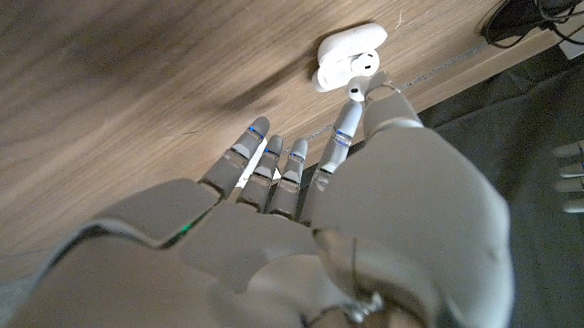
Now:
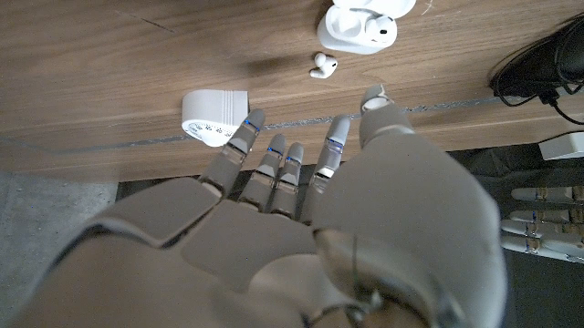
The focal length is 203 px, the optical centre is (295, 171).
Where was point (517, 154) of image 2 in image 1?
[537, 63]
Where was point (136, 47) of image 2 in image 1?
[180, 150]
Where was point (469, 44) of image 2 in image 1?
[447, 23]
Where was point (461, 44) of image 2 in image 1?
[439, 26]
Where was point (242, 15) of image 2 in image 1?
[252, 99]
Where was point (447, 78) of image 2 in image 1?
[436, 50]
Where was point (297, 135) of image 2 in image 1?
[312, 143]
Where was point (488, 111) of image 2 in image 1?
[489, 49]
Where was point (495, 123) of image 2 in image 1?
[501, 53]
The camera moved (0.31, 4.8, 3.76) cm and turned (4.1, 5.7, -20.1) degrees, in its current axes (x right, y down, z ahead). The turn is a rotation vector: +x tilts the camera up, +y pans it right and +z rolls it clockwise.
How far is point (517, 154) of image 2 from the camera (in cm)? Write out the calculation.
Match in image 1: (537, 63)
Lens distortion: small, but non-square pixels can throw off triangulation
Depth ≈ 57.9 cm
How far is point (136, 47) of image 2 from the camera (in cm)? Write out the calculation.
Match in image 1: (180, 150)
Lens distortion: small, but non-square pixels can throw off triangulation
Depth ≈ 17.9 cm
